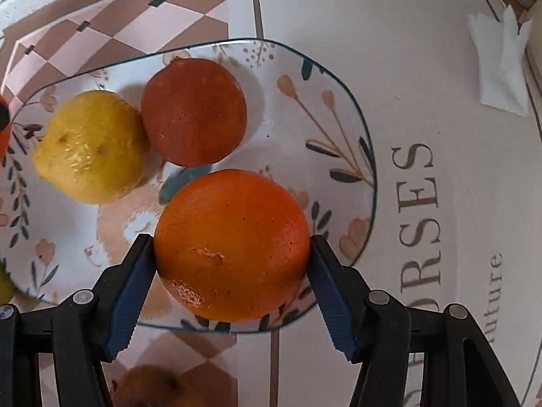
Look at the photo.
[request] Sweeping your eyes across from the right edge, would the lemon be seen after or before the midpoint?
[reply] After.
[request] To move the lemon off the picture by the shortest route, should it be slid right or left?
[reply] Left.
